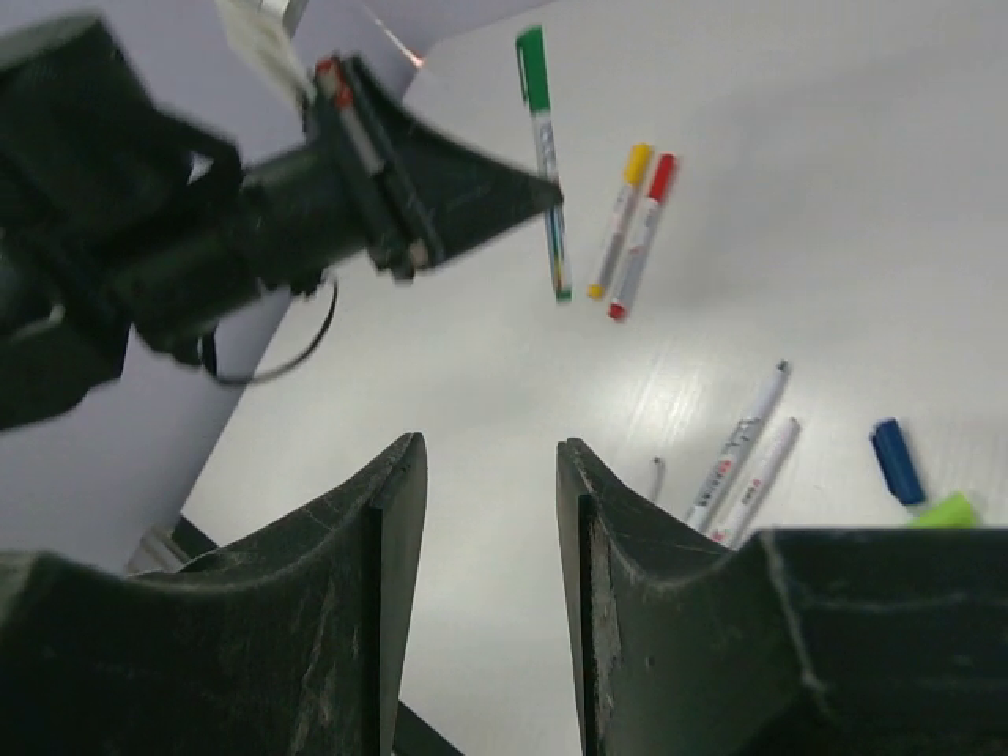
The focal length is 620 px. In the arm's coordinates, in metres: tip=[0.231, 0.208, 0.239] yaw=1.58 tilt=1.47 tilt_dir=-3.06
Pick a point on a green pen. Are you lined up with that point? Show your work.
Green pen: at (529, 46)
Going straight down, the gripper lands at: (783, 608)
Error right in the picture ≈ -0.014 m
Error up in the picture ≈ 0.238 m
Picture right, in the arm's axes = (cos(yaw), sin(yaw)) = (cos(1.58), sin(1.58)) = (-0.009, 1.000)
Picture up, in the arm's axes = (-sin(yaw), cos(yaw)) = (-1.000, -0.009)
Move = error right · picture right + error up · picture up = -0.014 · (-0.009, 1.000) + 0.238 · (-1.000, -0.009) = (-0.238, -0.016) m
Goal = tip + move = (0.231, 0.208) + (-0.238, -0.016) = (-0.007, 0.192) m
Length of the move = √((-0.238)² + (-0.016)²) = 0.239 m
Lined up (within 0.02 m)? 0.239 ≥ 0.02, so no
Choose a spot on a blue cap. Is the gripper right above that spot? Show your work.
Blue cap: at (887, 437)
Going straight down, the gripper lands at: (783, 608)
Error right in the picture ≈ 0.069 m
Error up in the picture ≈ 0.069 m
Picture right, in the arm's axes = (cos(yaw), sin(yaw)) = (cos(1.58), sin(1.58)) = (-0.009, 1.000)
Picture up, in the arm's axes = (-sin(yaw), cos(yaw)) = (-1.000, -0.009)
Move = error right · picture right + error up · picture up = 0.069 · (-0.009, 1.000) + 0.069 · (-1.000, -0.009) = (-0.070, 0.068) m
Goal = tip + move = (0.231, 0.208) + (-0.070, 0.068) = (0.161, 0.276) m
Length of the move = √((-0.070)² + 0.068²) = 0.098 m
Lined up (within 0.02 m)? 0.098 ≥ 0.02, so no
